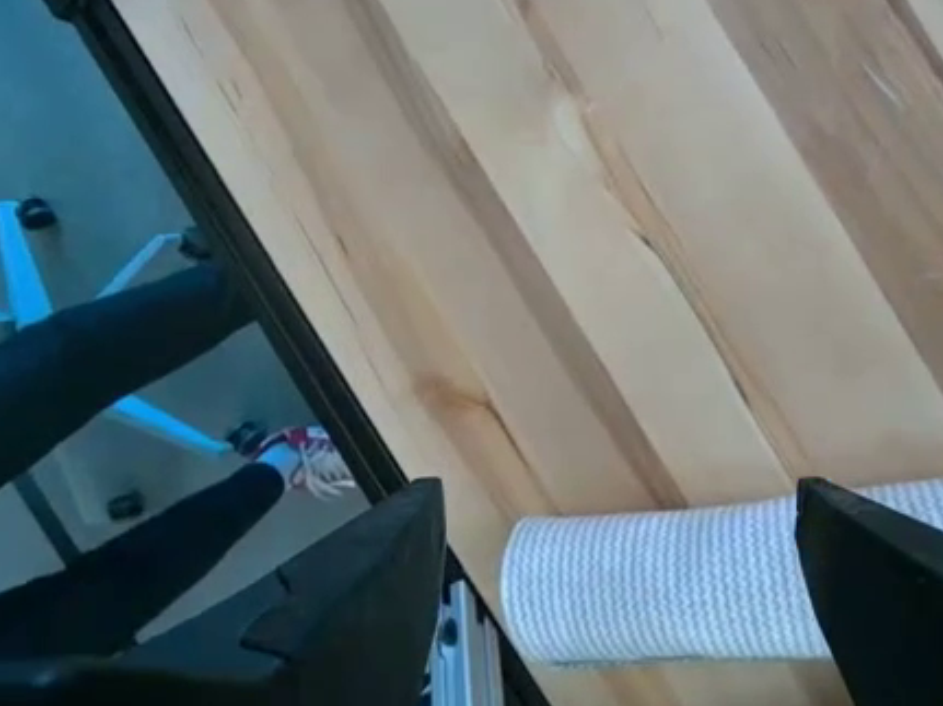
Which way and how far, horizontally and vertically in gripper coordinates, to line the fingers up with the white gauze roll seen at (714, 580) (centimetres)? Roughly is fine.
Right by 3 cm; down by 7 cm
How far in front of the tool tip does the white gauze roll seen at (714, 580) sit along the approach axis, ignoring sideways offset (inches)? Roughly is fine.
3 in
